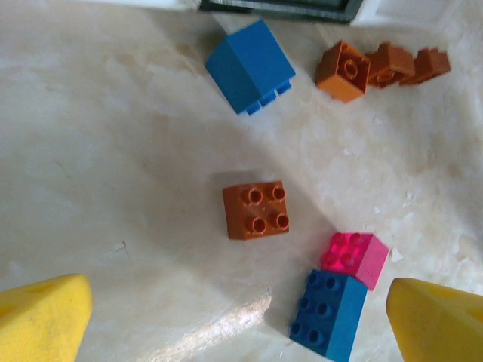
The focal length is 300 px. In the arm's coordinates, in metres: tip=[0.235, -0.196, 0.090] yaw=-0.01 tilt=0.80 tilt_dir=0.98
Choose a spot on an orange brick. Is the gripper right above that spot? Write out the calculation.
Orange brick: at (256, 210)
Going straight down, the gripper lands at: (168, 269)
Gap right in the picture ≈ 0.044 m
Gap up in the picture ≈ 0.033 m
Picture right, in the arm's axes = (cos(yaw), sin(yaw)) = (cos(-0.01), sin(-0.01)) = (1.000, -0.010)
Picture up, in the arm's axes = (-sin(yaw), cos(yaw)) = (0.010, 1.000)
Move = gap right · picture right + gap up · picture up = 0.044 · (1.000, -0.010) + 0.033 · (0.010, 1.000) = (0.044, 0.033) m
New position = tip + move = (0.235, -0.196) + (0.044, 0.033) = (0.279, -0.163) m
Distance to move = √(0.044² + 0.033²) = 0.055 m
Lined up (within 0.02 m)? 0.055 ≥ 0.02, so no
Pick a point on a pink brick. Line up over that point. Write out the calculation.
Pink brick: at (355, 258)
Going straight down, the gripper lands at: (168, 269)
Gap right in the picture ≈ 0.112 m
Gap up in the picture ≈ 0.005 m
Picture right, in the arm's axes = (cos(yaw), sin(yaw)) = (cos(-0.01), sin(-0.01)) = (1.000, -0.010)
Picture up, in the arm's axes = (-sin(yaw), cos(yaw)) = (0.010, 1.000)
Move = gap right · picture right + gap up · picture up = 0.112 · (1.000, -0.010) + 0.005 · (0.010, 1.000) = (0.112, 0.004) m
New position = tip + move = (0.235, -0.196) + (0.112, 0.004) = (0.347, -0.192) m
Distance to move = √(0.112² + 0.004²) = 0.112 m
Lined up before the move (within 0.02 m)? 0.112 ≥ 0.02, so no
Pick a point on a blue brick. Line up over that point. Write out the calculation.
Blue brick: at (328, 313)
Going straight down, the gripper lands at: (168, 269)
Gap right in the picture ≈ 0.088 m
Gap up in the picture ≈ -0.025 m
Picture right, in the arm's axes = (cos(yaw), sin(yaw)) = (cos(-0.01), sin(-0.01)) = (1.000, -0.010)
Picture up, in the arm's axes = (-sin(yaw), cos(yaw)) = (0.010, 1.000)
Move = gap right · picture right + gap up · picture up = 0.088 · (1.000, -0.010) + (-0.025) · (0.010, 1.000) = (0.088, -0.026) m
New position = tip + move = (0.235, -0.196) + (0.088, -0.026) = (0.323, -0.222) m
Distance to move = √(0.088² + (-0.026)²) = 0.092 m
Lined up before the move (within 0.02 m)? 0.092 ≥ 0.02, so no
